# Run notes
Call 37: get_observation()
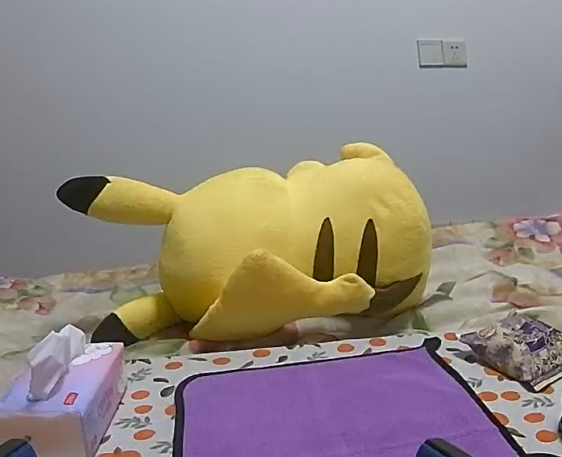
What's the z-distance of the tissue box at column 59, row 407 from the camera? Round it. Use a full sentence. The camera sees the tissue box at column 59, row 407 at a depth of 46 centimeters.
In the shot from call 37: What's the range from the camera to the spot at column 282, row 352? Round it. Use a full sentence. From the look of it, the spot at column 282, row 352 is 69 centimeters from the camera.
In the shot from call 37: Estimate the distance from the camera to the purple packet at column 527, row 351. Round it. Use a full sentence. The purple packet at column 527, row 351 sits 58 centimeters from the camera.
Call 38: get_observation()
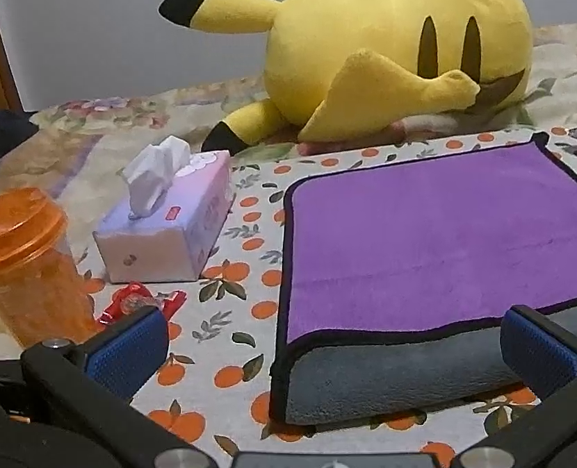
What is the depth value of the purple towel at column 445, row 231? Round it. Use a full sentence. In this image, the depth of the purple towel at column 445, row 231 is roughly 43 centimeters.
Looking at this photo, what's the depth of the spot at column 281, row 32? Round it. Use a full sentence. The distance between the lens and the spot at column 281, row 32 is 65 centimeters.
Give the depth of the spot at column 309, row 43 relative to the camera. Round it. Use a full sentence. Along the camera's viewing axis, the spot at column 309, row 43 is 63 centimeters out.
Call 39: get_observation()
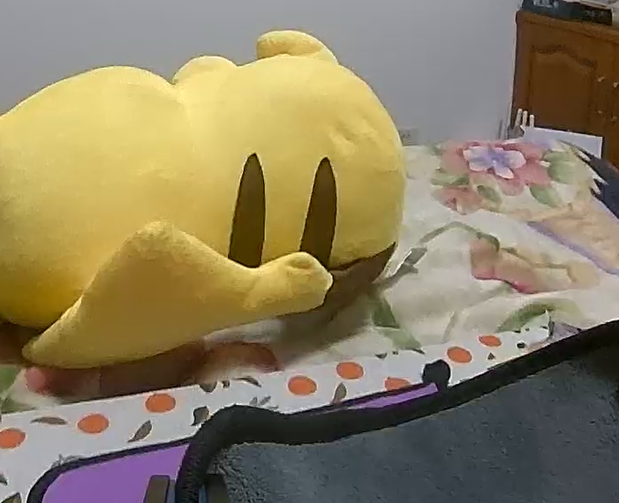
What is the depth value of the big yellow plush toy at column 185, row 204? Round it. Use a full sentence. From the lens, the big yellow plush toy at column 185, row 204 is about 49 centimeters away.
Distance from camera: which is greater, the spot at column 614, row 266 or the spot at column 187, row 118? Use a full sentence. Between the spot at column 614, row 266 and the spot at column 187, row 118, the more distant from the lens is the spot at column 614, row 266.
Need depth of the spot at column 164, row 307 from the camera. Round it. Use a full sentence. From the look of it, the spot at column 164, row 307 is 43 centimeters from the camera.
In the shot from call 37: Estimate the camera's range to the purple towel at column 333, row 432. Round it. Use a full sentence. From where the picture was taken, the purple towel at column 333, row 432 is about 50 centimeters away.
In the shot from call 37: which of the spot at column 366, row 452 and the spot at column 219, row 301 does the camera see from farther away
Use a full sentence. For the spot at column 366, row 452 versus the spot at column 219, row 301, the deeper object is the spot at column 219, row 301.
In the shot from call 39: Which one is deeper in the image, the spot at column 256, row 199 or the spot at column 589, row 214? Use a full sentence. Out of the spot at column 589, row 214 and the spot at column 256, row 199, the one further from the camera is the spot at column 589, row 214.
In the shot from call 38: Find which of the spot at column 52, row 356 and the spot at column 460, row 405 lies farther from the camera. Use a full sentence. Of the spot at column 52, row 356 and the spot at column 460, row 405, the one farther from the camera is the spot at column 460, row 405.
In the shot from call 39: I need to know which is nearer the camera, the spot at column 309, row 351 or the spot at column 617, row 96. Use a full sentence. The spot at column 309, row 351 and the spot at column 617, row 96 differ in depth, and the closer of them is the spot at column 309, row 351.
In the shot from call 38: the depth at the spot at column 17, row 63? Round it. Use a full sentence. Measured from the camera, the spot at column 17, row 63 is 175 centimeters away.
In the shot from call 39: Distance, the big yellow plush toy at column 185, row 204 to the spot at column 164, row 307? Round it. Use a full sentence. Between the big yellow plush toy at column 185, row 204 and the spot at column 164, row 307, the distance is 9 centimeters.
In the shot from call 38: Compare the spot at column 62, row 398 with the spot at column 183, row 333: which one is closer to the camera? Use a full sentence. From the camera's viewpoint, the closer of the spot at column 62, row 398 and the spot at column 183, row 333 is the spot at column 62, row 398.
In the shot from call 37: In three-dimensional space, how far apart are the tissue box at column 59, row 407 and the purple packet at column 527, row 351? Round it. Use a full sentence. The distance of the tissue box at column 59, row 407 from the purple packet at column 527, row 351 is about 47 centimeters.
